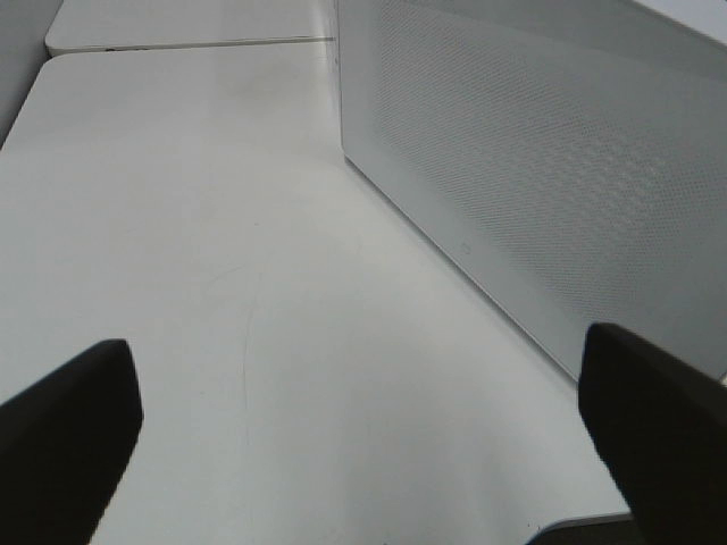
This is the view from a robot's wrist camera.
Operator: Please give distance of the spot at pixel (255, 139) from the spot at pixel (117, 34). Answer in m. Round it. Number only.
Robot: 0.29
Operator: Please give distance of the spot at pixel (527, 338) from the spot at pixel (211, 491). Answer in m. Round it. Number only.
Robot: 0.24
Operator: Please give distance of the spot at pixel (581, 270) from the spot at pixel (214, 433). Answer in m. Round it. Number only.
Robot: 0.25
